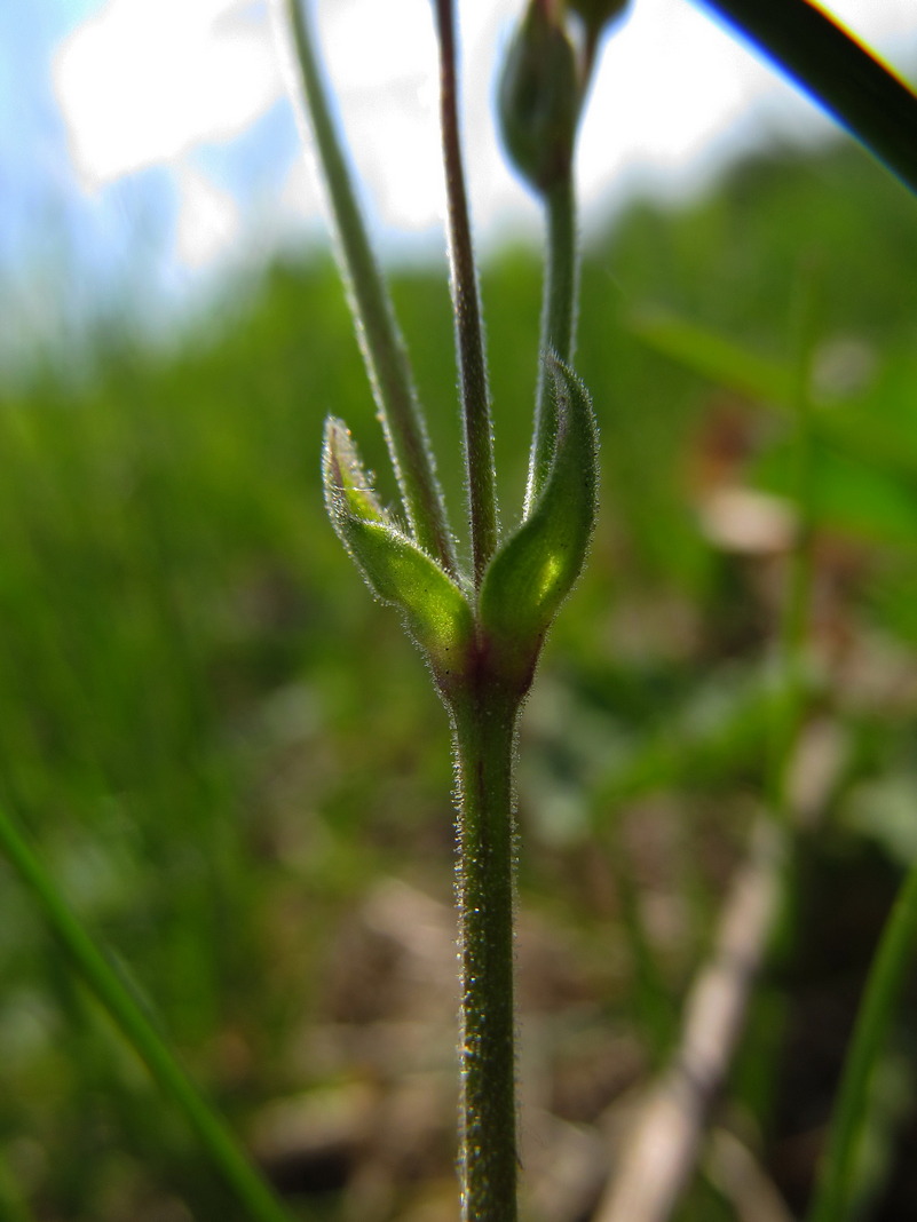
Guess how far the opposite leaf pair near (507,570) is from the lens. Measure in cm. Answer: 5.8
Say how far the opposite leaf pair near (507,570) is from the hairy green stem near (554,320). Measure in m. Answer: 0.011
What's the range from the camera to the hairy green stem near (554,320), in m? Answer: 0.063
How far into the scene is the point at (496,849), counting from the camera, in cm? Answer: 5.9
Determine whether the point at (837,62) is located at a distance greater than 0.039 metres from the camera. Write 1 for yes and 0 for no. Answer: 1
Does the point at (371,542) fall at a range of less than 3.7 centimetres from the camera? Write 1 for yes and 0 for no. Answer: 0
